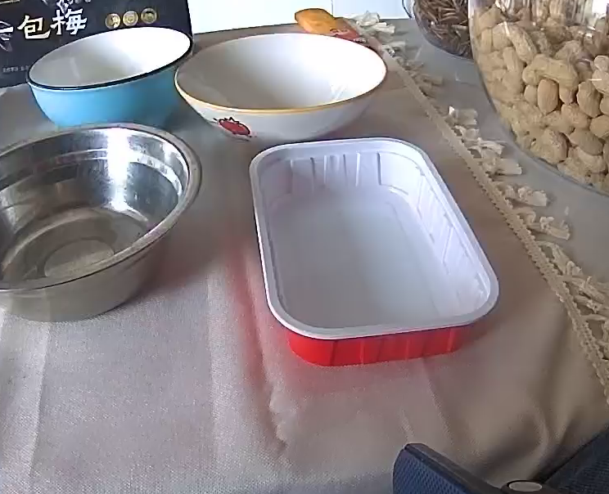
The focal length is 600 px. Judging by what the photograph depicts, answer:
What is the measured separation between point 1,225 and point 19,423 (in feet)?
0.523

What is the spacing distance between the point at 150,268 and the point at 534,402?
0.732 feet

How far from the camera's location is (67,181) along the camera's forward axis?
0.403 meters

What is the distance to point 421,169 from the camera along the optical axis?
0.399 metres

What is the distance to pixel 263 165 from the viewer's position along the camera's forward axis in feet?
1.309

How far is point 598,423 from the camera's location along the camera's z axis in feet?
0.905

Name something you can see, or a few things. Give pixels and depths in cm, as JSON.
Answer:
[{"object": "steel bowl", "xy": [64, 218], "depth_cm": 40.7}]

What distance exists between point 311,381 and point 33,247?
219mm

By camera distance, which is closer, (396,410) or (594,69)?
(396,410)

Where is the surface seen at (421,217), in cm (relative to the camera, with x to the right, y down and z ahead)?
(7.7, -2.0, 40.0)

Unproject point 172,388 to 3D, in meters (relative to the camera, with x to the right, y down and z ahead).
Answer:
(-0.065, 0.071, 0.296)

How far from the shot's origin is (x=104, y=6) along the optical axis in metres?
0.597

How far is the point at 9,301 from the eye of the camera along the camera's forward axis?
329mm

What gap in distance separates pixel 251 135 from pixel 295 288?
119 mm

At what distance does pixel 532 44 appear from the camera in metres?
0.400

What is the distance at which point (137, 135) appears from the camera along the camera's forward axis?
395 millimetres

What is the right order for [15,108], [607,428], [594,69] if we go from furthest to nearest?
1. [15,108]
2. [594,69]
3. [607,428]

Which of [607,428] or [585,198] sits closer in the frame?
[607,428]
